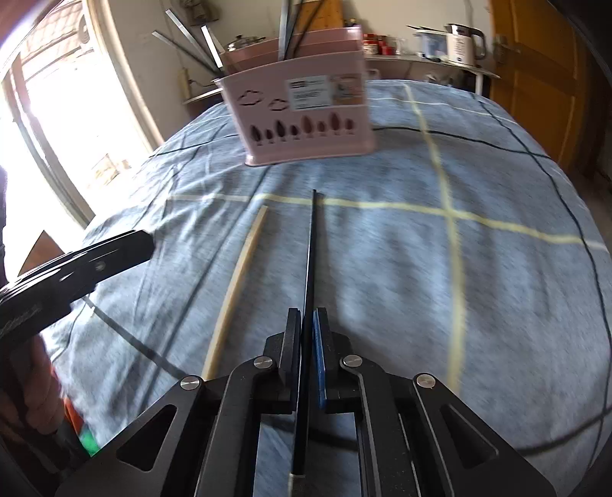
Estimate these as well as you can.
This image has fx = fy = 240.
How do the black chopstick near [311, 245] and the spot at pixel [182, 117] compare, which is closer to the camera? Use a full sentence. Answer: Of the two, the black chopstick near [311, 245] and the spot at pixel [182, 117], the one nearest the camera is the black chopstick near [311, 245].
Please tell me the depth of the spot at pixel [371, 328] as seen from the camera. [m] Use a full sentence. Answer: The z-distance from the camera to the spot at pixel [371, 328] is 0.116 metres.
Find the real distance, not the image one, between the spot at pixel [137, 336] and the black chopstick near [311, 245]. [m] Use a full sentence. Answer: As the crow flies, the spot at pixel [137, 336] to the black chopstick near [311, 245] is 0.149 metres.
Say how far the spot at pixel [433, 87] is from the spot at pixel [371, 328]. [m] Use a full sentence. Answer: Going straight from the spot at pixel [433, 87] to the spot at pixel [371, 328] covers 0.542 metres.
